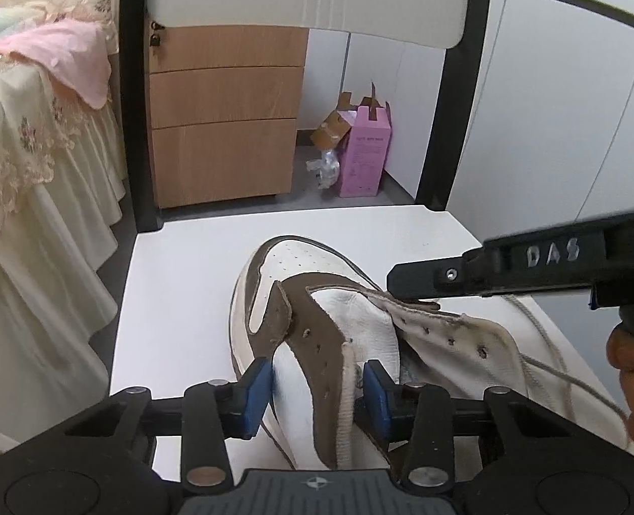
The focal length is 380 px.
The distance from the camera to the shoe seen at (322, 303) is 15.7 cm.
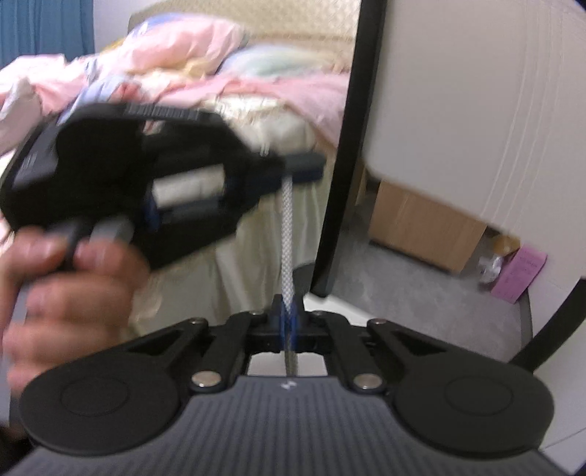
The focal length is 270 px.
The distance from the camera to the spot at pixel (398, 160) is 23.5 cm.
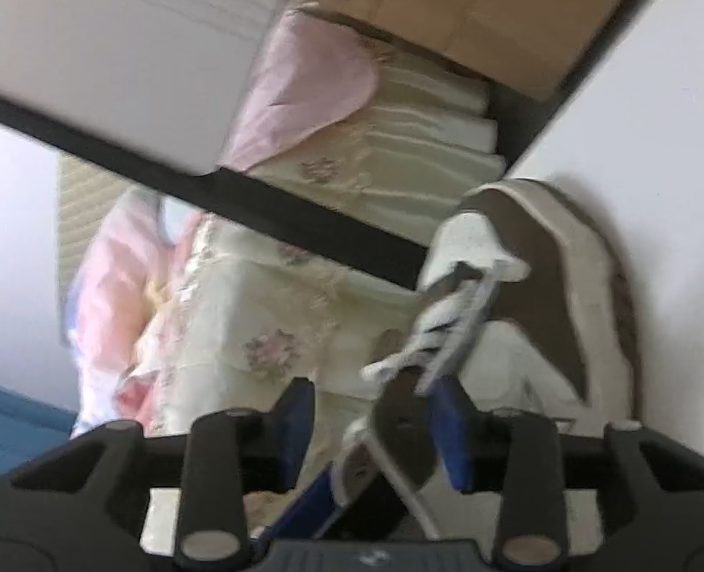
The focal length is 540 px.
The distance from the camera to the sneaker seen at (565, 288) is 20.9 cm.
